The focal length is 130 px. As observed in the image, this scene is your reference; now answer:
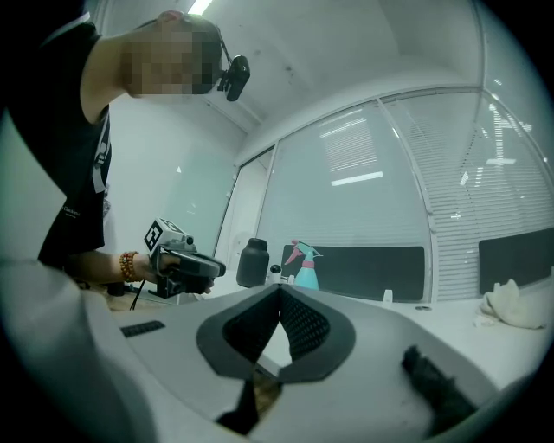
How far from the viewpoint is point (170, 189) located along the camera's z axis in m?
1.513

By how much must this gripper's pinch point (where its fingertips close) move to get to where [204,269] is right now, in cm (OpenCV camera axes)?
(-12.0, 2.9, 9.1)

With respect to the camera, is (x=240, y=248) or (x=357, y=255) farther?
(x=240, y=248)

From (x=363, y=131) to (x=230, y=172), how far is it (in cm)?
207.3

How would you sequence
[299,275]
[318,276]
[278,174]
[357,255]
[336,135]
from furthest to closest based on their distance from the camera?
1. [278,174]
2. [336,135]
3. [318,276]
4. [357,255]
5. [299,275]

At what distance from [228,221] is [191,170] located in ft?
3.306

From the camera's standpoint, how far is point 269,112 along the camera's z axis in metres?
2.226

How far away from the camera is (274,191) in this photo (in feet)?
4.132

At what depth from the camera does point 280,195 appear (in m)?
1.180

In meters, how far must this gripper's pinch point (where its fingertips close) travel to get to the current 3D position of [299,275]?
0.239

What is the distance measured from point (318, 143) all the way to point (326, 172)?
410mm

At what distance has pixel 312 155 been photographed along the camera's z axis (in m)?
1.101

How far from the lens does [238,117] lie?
7.452 feet

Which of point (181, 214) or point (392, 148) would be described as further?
point (181, 214)

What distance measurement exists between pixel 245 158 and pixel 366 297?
2.353m

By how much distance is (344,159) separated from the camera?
0.874 m

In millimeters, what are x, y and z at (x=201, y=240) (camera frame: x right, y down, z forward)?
(-1151, 279, 1756)

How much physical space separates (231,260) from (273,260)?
1.440 m

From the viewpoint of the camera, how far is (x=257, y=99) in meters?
1.991

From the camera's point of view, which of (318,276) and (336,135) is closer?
(318,276)

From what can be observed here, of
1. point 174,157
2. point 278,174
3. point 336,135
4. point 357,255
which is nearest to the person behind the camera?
point 357,255

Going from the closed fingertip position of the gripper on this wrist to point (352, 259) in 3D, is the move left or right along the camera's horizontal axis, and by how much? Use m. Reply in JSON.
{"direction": "right", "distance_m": 0.383}

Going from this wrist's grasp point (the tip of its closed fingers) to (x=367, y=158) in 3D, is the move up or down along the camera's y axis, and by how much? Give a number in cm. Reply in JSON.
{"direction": "up", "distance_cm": 48.2}

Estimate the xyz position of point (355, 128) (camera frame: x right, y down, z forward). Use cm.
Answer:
(64.6, -79.1, 88.7)

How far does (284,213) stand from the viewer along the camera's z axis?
3.542ft

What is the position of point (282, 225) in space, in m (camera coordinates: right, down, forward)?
(0.026, 0.034, 1.044)

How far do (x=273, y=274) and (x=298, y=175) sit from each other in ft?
2.821
